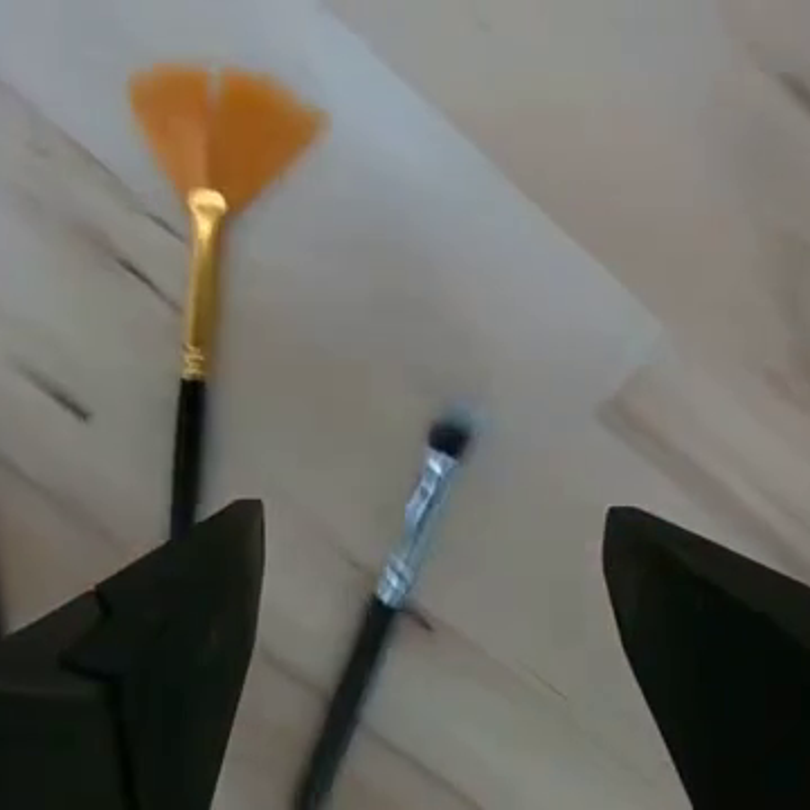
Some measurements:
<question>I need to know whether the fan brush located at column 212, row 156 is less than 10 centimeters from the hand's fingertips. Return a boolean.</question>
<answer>True</answer>
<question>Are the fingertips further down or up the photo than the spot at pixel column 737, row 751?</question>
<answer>Up</answer>
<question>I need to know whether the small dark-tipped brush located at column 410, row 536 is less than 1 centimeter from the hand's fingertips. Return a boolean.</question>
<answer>False</answer>
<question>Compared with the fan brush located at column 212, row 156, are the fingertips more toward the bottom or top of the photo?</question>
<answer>Bottom</answer>
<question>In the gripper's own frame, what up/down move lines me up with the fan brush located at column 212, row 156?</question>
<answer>5.2 centimeters up</answer>
